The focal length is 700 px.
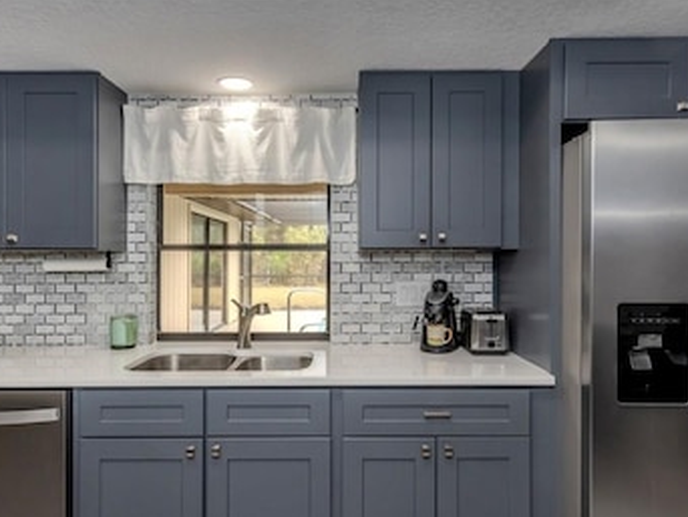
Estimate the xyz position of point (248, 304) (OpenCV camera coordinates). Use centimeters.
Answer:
(-50, 24, 360)

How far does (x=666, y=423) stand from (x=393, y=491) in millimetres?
972

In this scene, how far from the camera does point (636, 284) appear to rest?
2402 millimetres

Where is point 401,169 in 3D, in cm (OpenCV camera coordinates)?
(24, -39, 310)

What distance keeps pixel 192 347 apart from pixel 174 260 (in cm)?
48

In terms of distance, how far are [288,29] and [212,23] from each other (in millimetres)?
273

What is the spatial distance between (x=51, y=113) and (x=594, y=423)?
8.21 ft

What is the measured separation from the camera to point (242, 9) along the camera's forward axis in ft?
7.54

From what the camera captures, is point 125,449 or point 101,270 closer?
point 125,449

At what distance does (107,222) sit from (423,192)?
1440mm

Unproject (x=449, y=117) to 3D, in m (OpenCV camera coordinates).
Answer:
(0.45, -0.61, 3.10)

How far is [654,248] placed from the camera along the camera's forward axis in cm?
240

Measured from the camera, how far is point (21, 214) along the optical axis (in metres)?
2.98

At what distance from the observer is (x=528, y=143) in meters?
2.99

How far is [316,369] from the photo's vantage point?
9.21ft

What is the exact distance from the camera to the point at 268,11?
7.64 ft

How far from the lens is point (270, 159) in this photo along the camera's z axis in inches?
133

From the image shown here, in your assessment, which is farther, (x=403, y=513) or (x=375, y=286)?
(x=375, y=286)

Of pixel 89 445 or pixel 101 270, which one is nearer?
pixel 89 445

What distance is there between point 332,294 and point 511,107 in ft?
3.92

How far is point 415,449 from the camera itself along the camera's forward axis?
8.64ft
